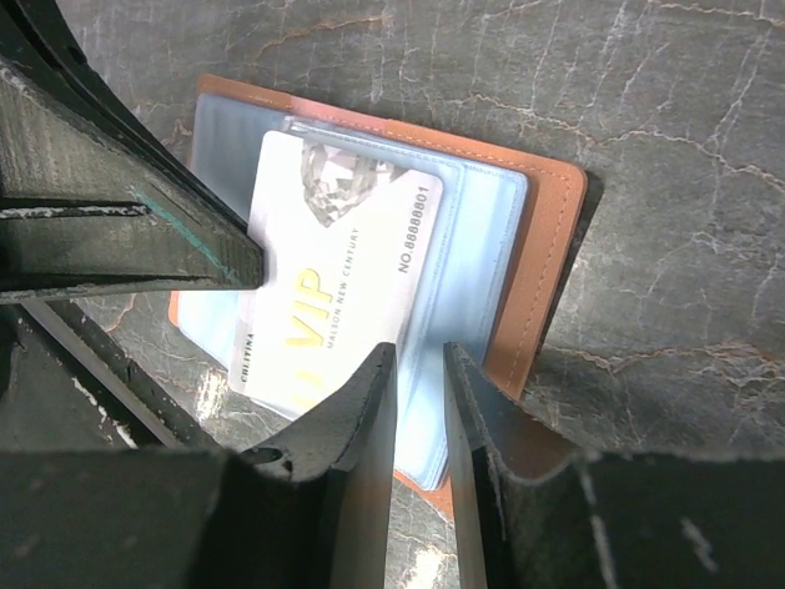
### What is the longest dimension of the white card @ (341,220)? Reply in plain English.
About 85 mm.

### Please work out how wide the white card @ (341,220) is. Reply in plain English.
About 46 mm across.

### What is the depth value of the white card @ (341,220)? Reply in plain English.
Somewhere near 156 mm.

